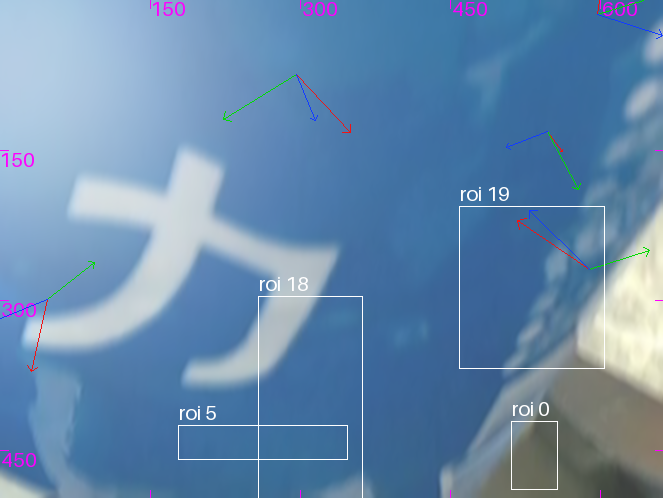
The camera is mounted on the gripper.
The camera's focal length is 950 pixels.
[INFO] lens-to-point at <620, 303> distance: 404 mm
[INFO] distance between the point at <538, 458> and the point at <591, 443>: 10 mm
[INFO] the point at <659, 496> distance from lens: 65 mm
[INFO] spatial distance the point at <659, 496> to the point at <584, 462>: 13 mm
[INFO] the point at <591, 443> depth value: 80 mm
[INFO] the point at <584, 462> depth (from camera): 78 mm
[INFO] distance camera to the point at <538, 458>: 88 mm
